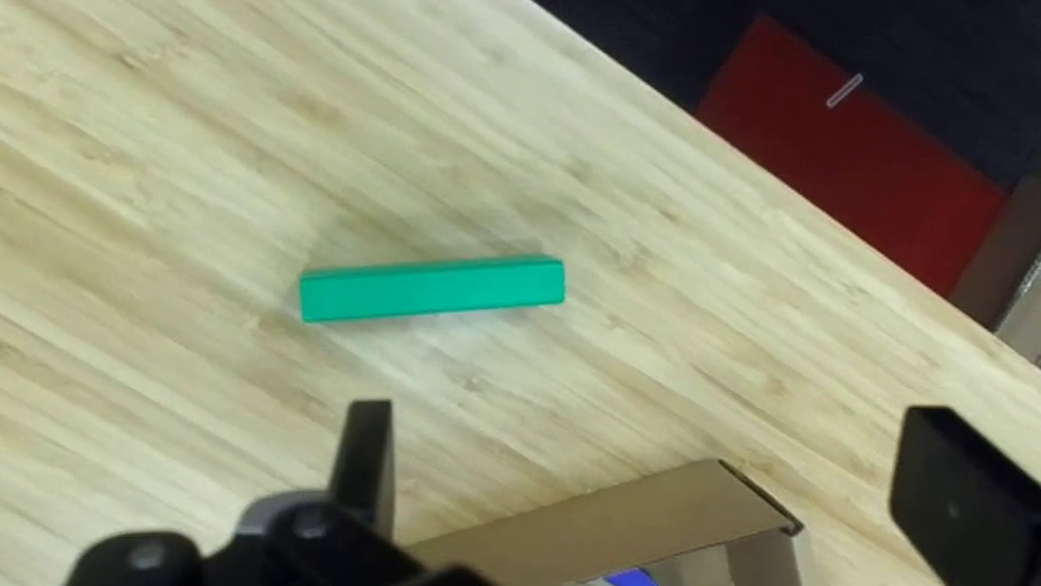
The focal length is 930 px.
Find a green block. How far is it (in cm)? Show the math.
Location: (385, 291)
Edges: (301, 298), (565, 277)
Apparent size = √((565 - 301)² + (298 - 277)²) = 265 px
True size ≈ 9.0 cm
Distance = focal length · true size / apparent size = 930 · 9.0 / 265 = 31.6 cm
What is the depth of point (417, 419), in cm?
35.0
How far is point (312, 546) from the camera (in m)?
0.111
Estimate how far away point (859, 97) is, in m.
1.230
